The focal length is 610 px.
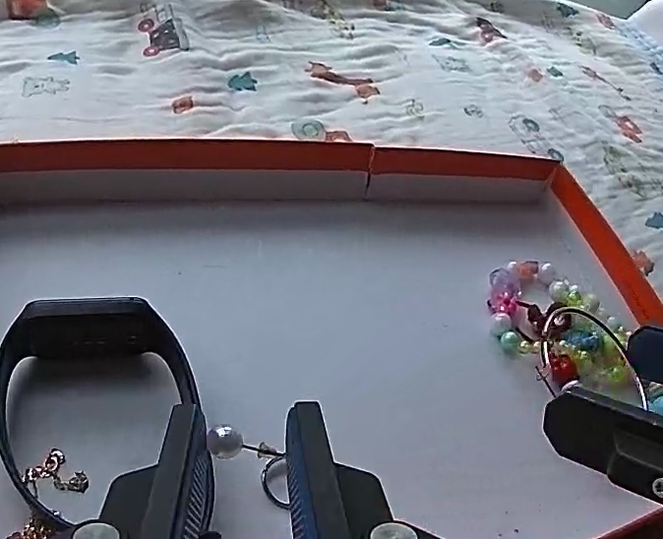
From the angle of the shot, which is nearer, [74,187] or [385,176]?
[74,187]

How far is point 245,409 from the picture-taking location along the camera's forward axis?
0.652ft

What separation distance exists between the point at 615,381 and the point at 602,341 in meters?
0.02

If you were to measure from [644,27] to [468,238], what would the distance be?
47.6 centimetres

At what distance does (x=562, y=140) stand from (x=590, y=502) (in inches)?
10.33

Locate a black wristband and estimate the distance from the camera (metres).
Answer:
(91,328), 0.182 metres

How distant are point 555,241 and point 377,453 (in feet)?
0.55

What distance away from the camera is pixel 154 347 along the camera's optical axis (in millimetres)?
192

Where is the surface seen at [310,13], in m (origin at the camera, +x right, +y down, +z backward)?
(-0.012, -0.185, -0.412)

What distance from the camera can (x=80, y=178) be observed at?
236 mm

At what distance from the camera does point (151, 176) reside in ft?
0.81

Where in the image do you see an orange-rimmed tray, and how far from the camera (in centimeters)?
(248, 156), 25.8 centimeters

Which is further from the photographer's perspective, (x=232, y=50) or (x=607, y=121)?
(x=607, y=121)

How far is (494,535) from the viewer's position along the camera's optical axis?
0.19 metres

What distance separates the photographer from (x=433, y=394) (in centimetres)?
22.3

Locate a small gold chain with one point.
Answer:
[51,472]

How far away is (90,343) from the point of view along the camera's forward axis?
7.33 inches

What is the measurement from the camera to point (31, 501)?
143 mm

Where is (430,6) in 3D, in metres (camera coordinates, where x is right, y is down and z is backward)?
(0.090, -0.223, -0.480)

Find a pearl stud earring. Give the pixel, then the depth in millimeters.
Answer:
(222, 443), 182 millimeters

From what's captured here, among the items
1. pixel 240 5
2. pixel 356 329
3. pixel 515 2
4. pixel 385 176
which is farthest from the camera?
pixel 515 2
